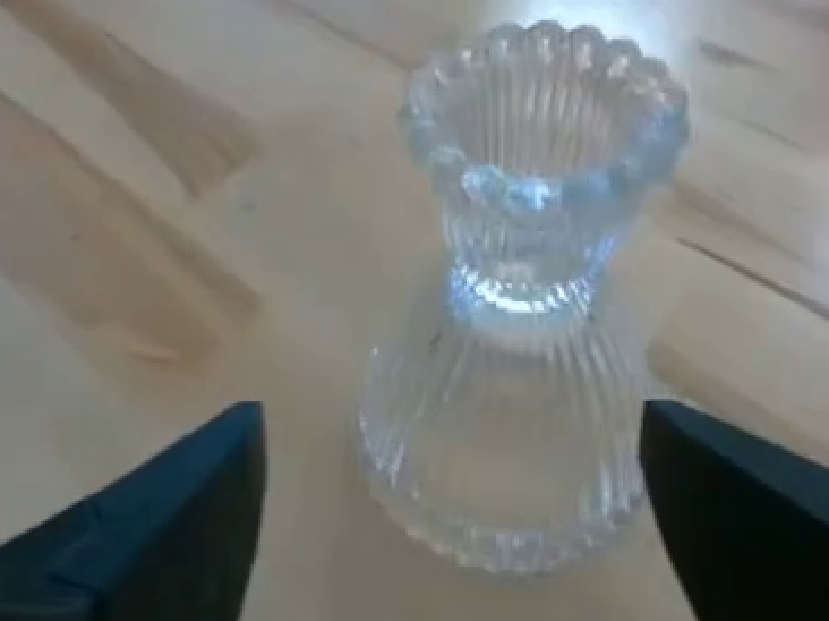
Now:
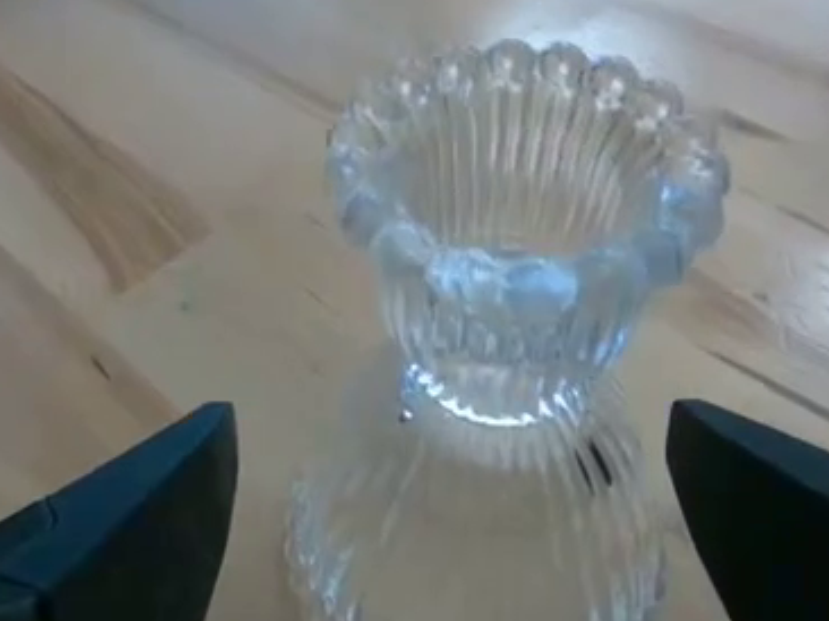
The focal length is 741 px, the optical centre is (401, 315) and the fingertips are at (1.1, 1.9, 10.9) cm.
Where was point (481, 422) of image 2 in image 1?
[512, 307]
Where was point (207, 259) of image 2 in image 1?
[264, 171]
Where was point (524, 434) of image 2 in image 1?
[545, 316]
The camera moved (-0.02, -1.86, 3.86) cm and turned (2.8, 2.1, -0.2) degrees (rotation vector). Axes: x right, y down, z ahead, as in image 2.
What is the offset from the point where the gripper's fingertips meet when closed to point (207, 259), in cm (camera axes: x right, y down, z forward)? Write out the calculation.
Same point in image 1: (264, 171)
Lens distortion: small
Corrected for the turn = (264, 171) rotated by (-2.8, -2.1, 0.2) degrees = (237, 207)
Parallax in y = 207 − 259 = -52 px
Pixels from centre = 207 − 315 = -108 px
Depth = (focal length × move down − pixels from centre × move ahead) / parallax = (741 × (-1.86) − (-108) × 3.86) / (-52) = (-1378.26 − (-416.88)) / (-52) = -961.38 / (-52) = 18.5 cm
Right of the camera = (x − centre x) × depth / focal length = (207 − 401) × 18.5 / 741 = -4.8 cm
Down from the camera = (y − centre y) × depth / focal length = (259 − 315) × 18.5 / 741 = -1.4 cm
Offset = (right, down, depth) − fingertips = (-4.8, -1.4, 18.5) − (1.1, 1.9, 10.9) = (-5.9, -3.3, 7.6) cm
Is that point where the fingertips would close? no
